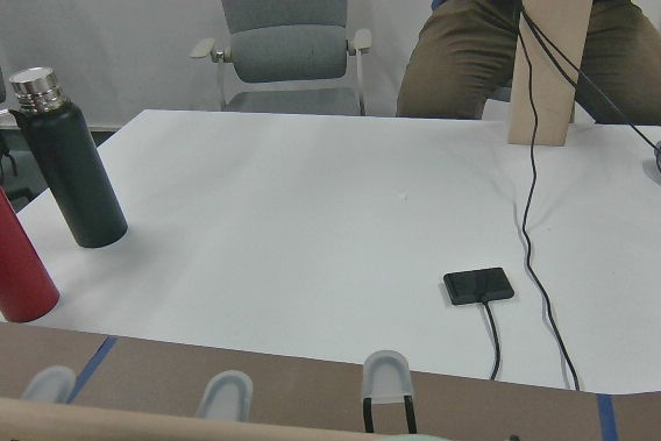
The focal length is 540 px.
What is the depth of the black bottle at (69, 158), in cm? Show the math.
Real size ~ 23.2 cm
Endpoints: (26, 70), (110, 242)
Size in pixels = sqrt((110 - 26)**2 + (242 - 70)**2) = 191 px
Distance from the camera = focal length * real size / size in pixels = 540 * 23.2 / 191 = 65.6 cm
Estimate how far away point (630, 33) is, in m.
1.05
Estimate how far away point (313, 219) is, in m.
0.78
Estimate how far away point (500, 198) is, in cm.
80.0
